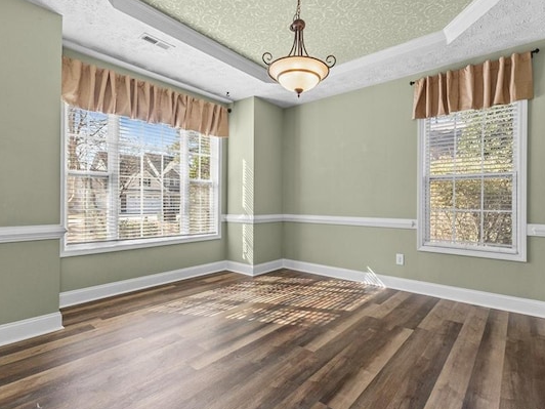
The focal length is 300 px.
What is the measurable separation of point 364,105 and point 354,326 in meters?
2.87

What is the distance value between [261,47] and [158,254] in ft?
9.44

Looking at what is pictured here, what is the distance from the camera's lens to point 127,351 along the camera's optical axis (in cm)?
233

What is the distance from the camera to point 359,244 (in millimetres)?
4108

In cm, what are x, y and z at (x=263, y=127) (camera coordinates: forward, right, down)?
(469, -12, -121)

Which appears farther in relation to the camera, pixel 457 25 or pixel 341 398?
pixel 457 25

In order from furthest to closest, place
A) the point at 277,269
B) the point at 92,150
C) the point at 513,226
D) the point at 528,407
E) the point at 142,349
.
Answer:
the point at 277,269 > the point at 92,150 > the point at 513,226 > the point at 142,349 > the point at 528,407

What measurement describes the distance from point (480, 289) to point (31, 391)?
152 inches

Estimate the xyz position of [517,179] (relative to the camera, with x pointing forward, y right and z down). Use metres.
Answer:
(2.86, 2.50, -0.25)

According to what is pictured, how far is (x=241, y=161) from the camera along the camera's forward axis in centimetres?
470

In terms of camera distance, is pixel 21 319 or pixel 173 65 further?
pixel 173 65

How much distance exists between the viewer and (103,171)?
3582 millimetres

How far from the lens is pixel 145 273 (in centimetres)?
395

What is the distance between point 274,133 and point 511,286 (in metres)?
3.70

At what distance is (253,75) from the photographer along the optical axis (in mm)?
3765

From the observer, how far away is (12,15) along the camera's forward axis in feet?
8.16

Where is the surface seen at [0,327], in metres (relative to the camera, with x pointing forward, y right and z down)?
(2.48, -2.08, 0.94)

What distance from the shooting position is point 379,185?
12.8 feet

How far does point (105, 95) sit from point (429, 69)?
3743 mm

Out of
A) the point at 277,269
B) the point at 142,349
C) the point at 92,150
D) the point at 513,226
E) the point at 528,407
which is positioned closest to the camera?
the point at 528,407

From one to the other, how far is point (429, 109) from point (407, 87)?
0.46 meters

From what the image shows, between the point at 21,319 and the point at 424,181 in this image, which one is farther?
the point at 424,181

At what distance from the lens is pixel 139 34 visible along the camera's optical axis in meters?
2.96
